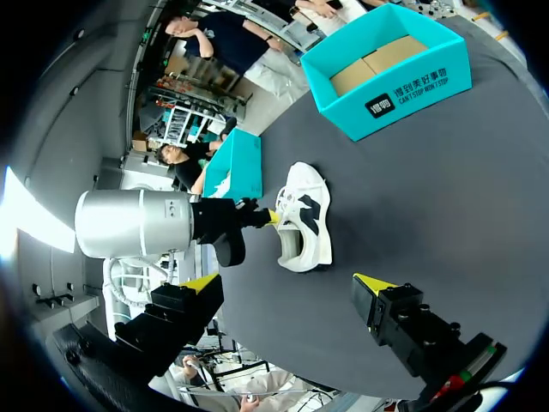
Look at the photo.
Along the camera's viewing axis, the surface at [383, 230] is 32.9 centimeters out.
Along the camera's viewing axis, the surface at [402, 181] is 30.9 centimeters out.
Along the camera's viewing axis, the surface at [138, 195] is 18.2 centimeters out.
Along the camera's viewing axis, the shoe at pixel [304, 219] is 40.2 centimeters out.
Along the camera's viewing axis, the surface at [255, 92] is 300.7 centimeters out.
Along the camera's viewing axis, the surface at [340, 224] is 41.3 centimeters out.
